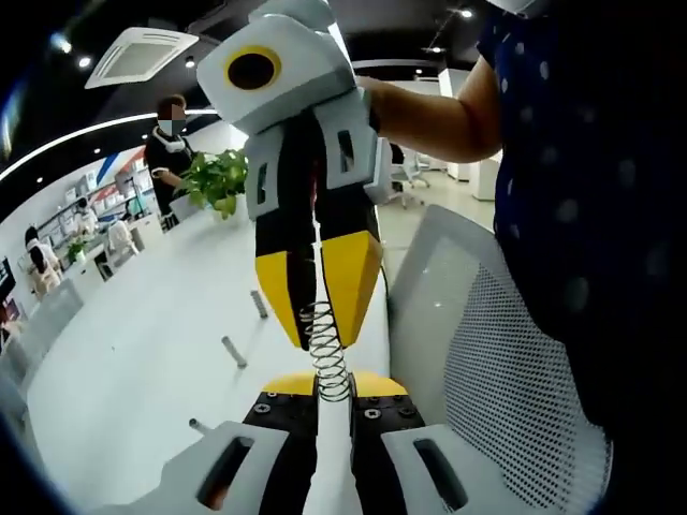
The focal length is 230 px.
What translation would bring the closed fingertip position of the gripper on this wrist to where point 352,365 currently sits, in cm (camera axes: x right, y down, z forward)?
(1.4, 6.7, 15.2)

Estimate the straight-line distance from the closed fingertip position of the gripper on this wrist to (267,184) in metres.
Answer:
0.113

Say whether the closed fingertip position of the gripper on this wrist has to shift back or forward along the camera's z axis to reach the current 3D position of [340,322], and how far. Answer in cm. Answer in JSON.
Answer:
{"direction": "back", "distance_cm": 2.3}

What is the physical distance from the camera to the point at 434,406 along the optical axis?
7.46 inches

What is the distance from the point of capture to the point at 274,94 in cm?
9.4

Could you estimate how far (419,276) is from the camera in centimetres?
30.7

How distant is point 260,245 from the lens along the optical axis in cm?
11.3

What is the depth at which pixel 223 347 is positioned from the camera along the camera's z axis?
0.315 metres

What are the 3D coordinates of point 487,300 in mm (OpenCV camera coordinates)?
(140, 33, 178)

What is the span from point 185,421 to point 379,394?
0.962ft

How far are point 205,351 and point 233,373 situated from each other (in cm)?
8.0

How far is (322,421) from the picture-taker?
0.677 ft

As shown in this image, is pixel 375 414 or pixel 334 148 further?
pixel 334 148

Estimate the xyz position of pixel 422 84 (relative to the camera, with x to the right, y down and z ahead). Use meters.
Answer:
(2.019, -4.372, 3.889)

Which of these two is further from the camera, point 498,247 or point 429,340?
point 429,340

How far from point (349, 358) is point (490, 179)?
4.061 m

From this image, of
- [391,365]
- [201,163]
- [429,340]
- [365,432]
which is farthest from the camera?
[201,163]

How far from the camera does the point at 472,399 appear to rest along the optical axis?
0.148 meters

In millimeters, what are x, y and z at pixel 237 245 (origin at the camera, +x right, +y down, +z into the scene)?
(-317, -65, 666)

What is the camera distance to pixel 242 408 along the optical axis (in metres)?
0.223

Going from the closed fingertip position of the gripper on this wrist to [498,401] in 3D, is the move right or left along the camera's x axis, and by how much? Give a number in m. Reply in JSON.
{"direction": "right", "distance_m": 0.120}

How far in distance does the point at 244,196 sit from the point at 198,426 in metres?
0.796

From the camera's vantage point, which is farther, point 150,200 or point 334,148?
point 150,200

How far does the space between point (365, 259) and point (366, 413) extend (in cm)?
5.9

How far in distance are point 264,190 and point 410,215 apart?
3.088 metres

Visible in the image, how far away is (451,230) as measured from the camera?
0.254 meters

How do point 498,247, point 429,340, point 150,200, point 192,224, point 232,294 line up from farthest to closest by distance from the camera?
1. point 150,200
2. point 192,224
3. point 232,294
4. point 429,340
5. point 498,247
